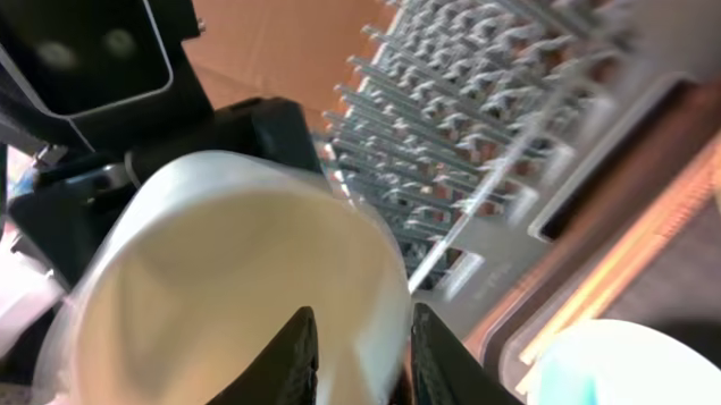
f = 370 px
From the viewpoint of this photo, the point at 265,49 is 75 centimetres away.
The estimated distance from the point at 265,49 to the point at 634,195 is 69 centimetres.
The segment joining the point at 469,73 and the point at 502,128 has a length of 11 centimetres.
